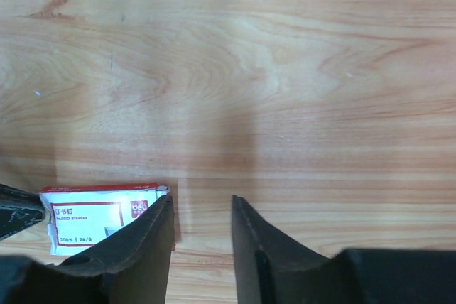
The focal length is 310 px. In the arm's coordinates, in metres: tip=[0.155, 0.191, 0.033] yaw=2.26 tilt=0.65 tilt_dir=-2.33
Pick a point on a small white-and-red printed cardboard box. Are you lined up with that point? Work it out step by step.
Small white-and-red printed cardboard box: at (93, 209)
Where the gripper would land if lowered vertically: (196, 190)
Offset right in the picture ~ -0.056 m
Offset up in the picture ~ -0.008 m
Picture right, in the arm's axes = (cos(yaw), sin(yaw)) = (cos(2.26), sin(2.26)) = (-0.636, 0.772)
Picture up, in the arm's axes = (-sin(yaw), cos(yaw)) = (-0.772, -0.636)
Move = offset right * picture right + offset up * picture up = -0.056 * (-0.636, 0.772) + (-0.008) * (-0.772, -0.636) = (0.042, -0.038) m
Target = tip + move = (0.155, 0.191) + (0.042, -0.038) = (0.197, 0.153) m
Length of the move = sqrt(0.042**2 + (-0.038)**2) = 0.057 m
Lined up (within 0.02 m)? 0.057 >= 0.02, so no
